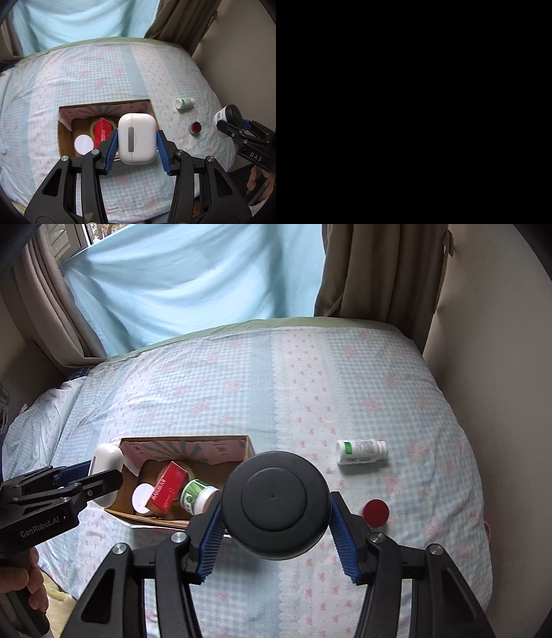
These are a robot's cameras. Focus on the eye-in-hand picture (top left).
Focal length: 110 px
Q1. How far away does the white earbud case @ x=137, y=138 sit from the point where this was shot (centimeters)? No need to be exact.
A1. 10 centimetres.

Q2. What's the camera depth reading for the open cardboard box @ x=66, y=131 (centimeters)? No need to be exact.
A2. 30 centimetres.

Q3. I'm about to grab the white earbud case @ x=137, y=138. How wide is it (centimeters)? No need to be exact.
A3. 4 centimetres.

